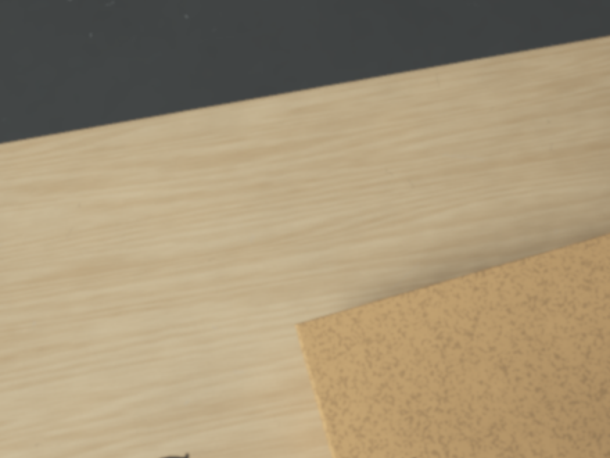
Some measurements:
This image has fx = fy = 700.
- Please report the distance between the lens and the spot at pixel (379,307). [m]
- 0.23 m
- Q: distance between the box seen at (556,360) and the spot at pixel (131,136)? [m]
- 0.20 m
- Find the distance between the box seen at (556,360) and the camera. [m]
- 0.21 m
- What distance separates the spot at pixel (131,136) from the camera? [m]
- 0.31 m
